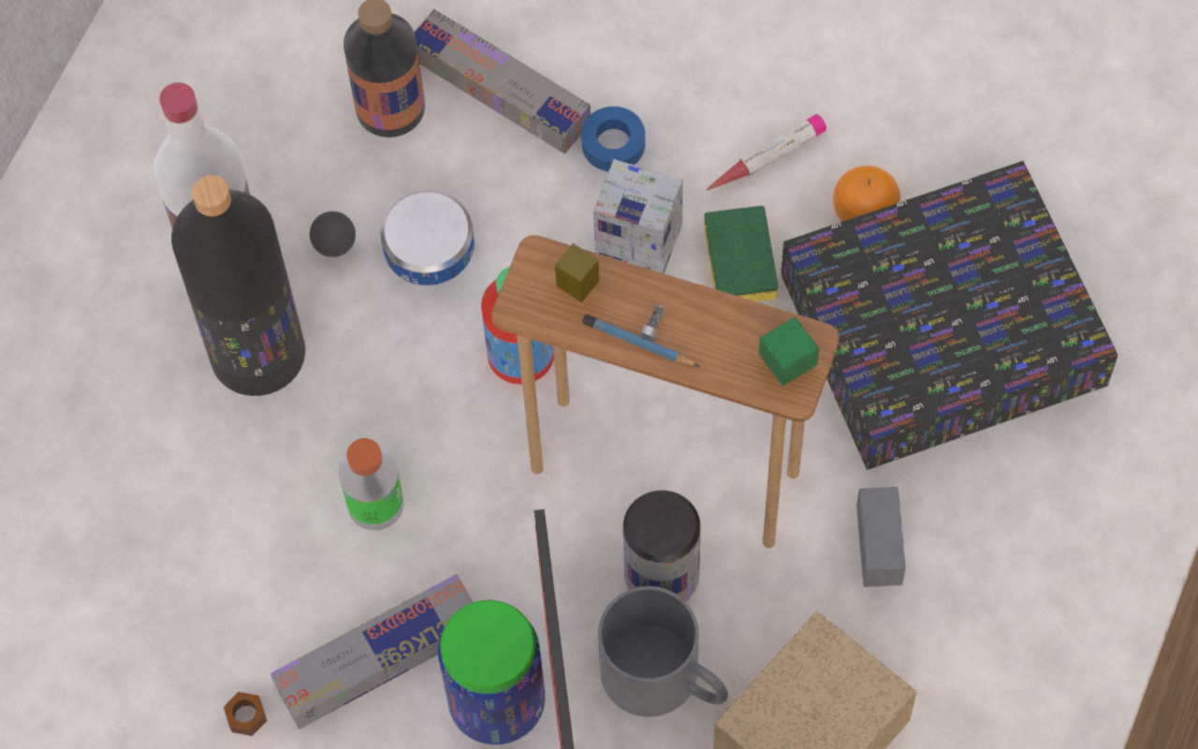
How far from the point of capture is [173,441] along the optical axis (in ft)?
8.77

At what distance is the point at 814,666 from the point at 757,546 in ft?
0.55

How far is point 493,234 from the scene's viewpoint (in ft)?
9.03

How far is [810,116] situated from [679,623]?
0.54m

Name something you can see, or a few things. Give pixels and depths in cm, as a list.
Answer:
- sponge (741, 253): 271.3 cm
- block (881, 536): 257.4 cm

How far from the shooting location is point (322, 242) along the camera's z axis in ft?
8.91

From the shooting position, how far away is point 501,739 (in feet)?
8.29

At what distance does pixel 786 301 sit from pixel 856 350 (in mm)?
121

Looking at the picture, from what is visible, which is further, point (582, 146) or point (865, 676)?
point (582, 146)

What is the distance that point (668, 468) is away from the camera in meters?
2.65

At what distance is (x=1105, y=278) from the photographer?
272.1 centimetres

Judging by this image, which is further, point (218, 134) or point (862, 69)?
point (862, 69)

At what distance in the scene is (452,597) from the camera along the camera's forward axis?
2.57 metres

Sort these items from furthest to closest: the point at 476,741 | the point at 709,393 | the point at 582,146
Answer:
the point at 582,146 → the point at 476,741 → the point at 709,393

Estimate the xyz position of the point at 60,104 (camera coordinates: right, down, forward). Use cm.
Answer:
(-51.4, -25.8, 282.1)

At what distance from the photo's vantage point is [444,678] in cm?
244.9

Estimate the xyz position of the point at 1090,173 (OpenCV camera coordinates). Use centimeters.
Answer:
(46.0, -18.8, 276.7)

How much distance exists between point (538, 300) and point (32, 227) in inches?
24.30
